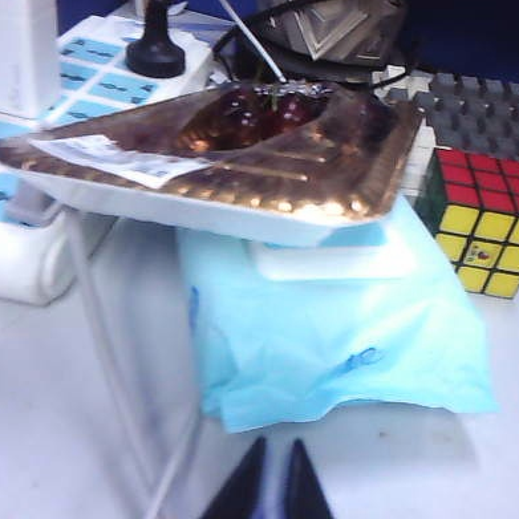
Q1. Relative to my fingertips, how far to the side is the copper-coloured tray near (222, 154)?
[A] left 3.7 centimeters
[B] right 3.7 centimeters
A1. A

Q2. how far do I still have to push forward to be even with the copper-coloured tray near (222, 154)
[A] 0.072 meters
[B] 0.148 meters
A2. B

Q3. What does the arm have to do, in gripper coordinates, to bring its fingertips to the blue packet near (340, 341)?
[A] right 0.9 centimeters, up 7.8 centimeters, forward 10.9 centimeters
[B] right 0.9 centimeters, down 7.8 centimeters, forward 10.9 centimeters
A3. B

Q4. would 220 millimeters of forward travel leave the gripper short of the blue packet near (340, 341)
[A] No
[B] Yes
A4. A

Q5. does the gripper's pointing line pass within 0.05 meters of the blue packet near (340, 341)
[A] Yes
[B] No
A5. B

